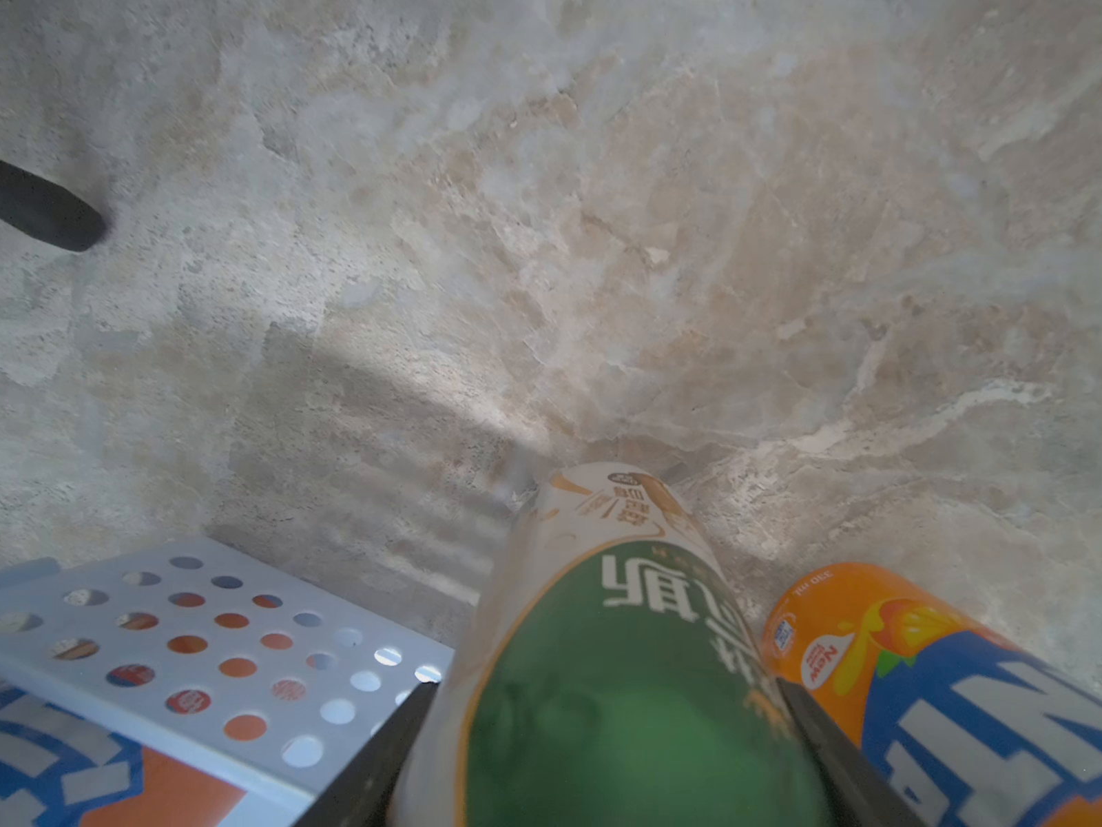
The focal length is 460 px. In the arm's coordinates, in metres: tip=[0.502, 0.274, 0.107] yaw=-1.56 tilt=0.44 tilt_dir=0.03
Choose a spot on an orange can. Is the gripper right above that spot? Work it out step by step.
Orange can: at (990, 742)
Where the gripper would land: (611, 568)
Offset right in the picture ≈ 0.072 m
Offset up in the picture ≈ -0.003 m
Picture right, in the arm's axes = (cos(yaw), sin(yaw)) = (cos(-1.56), sin(-1.56)) = (0.011, -1.000)
Picture up, in the arm's axes = (-sin(yaw), cos(yaw)) = (1.000, 0.011)
Move = offset right × picture right + offset up × picture up = 0.072 × (0.011, -1.000) + (-0.003) × (1.000, 0.011) = (-0.002, -0.072) m
New position = tip + move = (0.502, 0.274) + (-0.002, -0.072) = (0.500, 0.202) m
Distance to move = √((-0.002)² + (-0.072)²) = 0.072 m
Lined up (within 0.02 m)? 0.072 ≥ 0.02, so no
